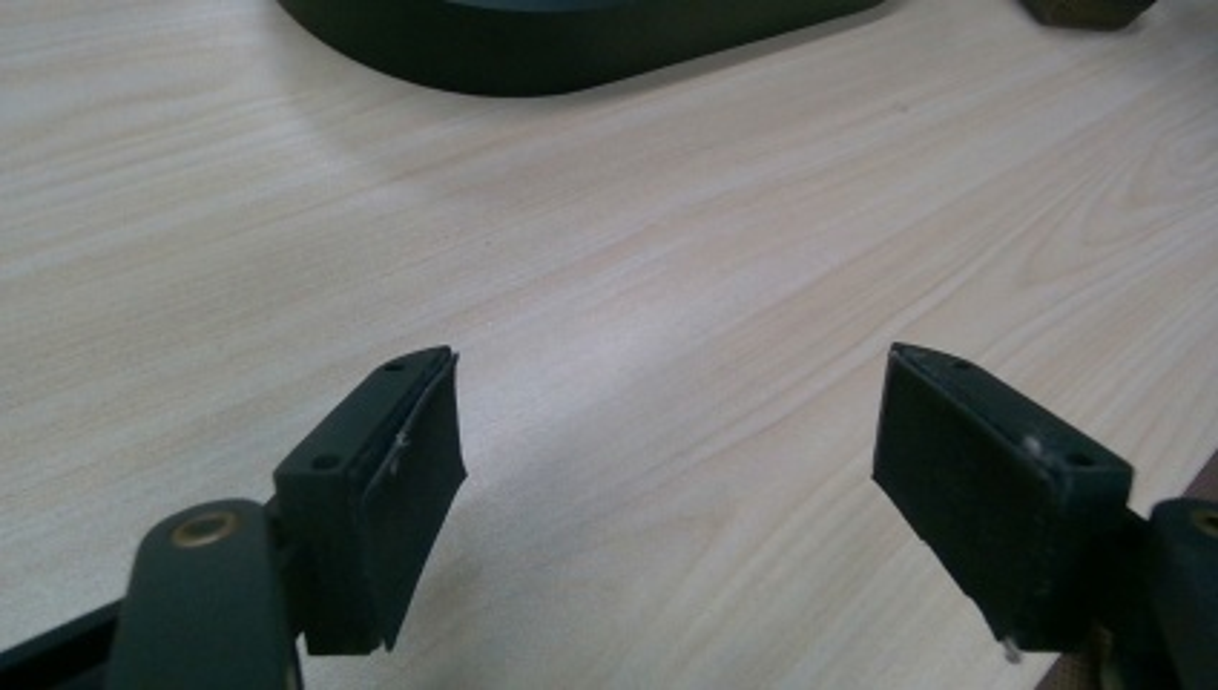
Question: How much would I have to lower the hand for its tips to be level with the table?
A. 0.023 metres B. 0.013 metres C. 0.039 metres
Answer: C

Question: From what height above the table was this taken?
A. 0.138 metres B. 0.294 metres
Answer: A

